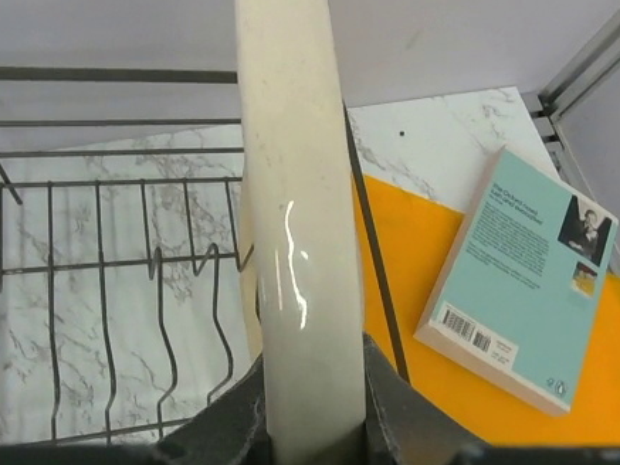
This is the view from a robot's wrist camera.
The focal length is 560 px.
Input: which one is more distant the spot at pixel 586,108 or the spot at pixel 295,258
Output: The spot at pixel 586,108
Input: What depth does the camera see the spot at pixel 434,210 at in millimeters?
Output: 474 mm
Input: Is the spot at pixel 280,203 less than 200 mm out from the lens?
Output: Yes
Input: For the log: distance between the spot at pixel 434,210 and the spot at pixel 493,192 in millimeters?
Output: 51 mm
Input: the depth at the spot at pixel 71,197 in millimeters?
Output: 410 mm
Input: Work out how far the spot at pixel 518,362 is from the spot at pixel 295,258. Report lengths in millimeters.
Output: 370 mm
Input: What's the camera depth reading for the spot at pixel 518,362 in millimeters?
Output: 404 mm
Input: What depth does the camera see the spot at pixel 493,192 at in millimeters?
Output: 466 mm
